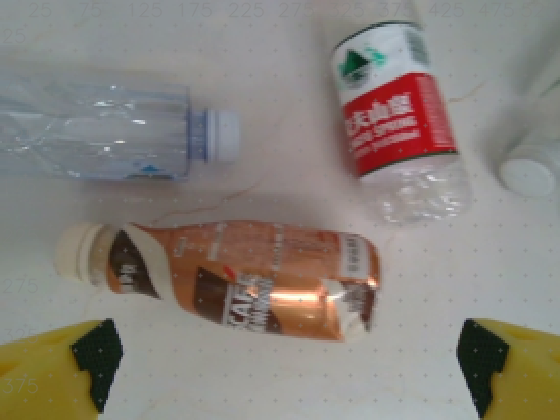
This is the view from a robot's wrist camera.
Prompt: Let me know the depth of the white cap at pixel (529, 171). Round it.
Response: 25 centimeters.

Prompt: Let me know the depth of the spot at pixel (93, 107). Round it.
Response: 17 centimeters.

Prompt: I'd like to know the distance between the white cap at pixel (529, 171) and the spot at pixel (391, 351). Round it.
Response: 16 centimeters.

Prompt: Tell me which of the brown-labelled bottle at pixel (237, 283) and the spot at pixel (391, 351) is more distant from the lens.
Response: The spot at pixel (391, 351).

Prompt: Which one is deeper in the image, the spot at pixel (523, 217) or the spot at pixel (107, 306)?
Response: The spot at pixel (523, 217).

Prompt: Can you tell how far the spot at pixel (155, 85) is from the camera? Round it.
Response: 23 centimeters.

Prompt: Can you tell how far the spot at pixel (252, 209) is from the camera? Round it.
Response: 23 centimeters.

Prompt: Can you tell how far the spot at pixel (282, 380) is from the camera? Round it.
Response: 21 centimeters.

